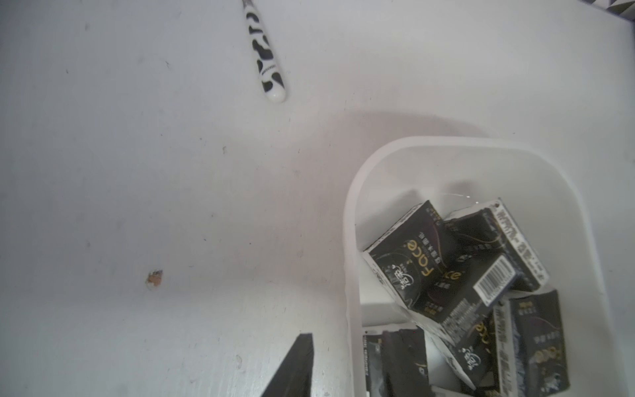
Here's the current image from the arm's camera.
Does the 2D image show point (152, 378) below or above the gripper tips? below
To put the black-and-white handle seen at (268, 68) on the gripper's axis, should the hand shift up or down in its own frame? up
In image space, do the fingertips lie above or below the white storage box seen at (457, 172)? below
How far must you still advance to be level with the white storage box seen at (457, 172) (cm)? about 11.2 centimeters
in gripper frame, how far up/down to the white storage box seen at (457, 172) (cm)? up: 2.8 centimeters
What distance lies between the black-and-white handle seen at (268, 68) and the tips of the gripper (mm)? about 183 millimeters
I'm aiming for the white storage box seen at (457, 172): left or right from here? right
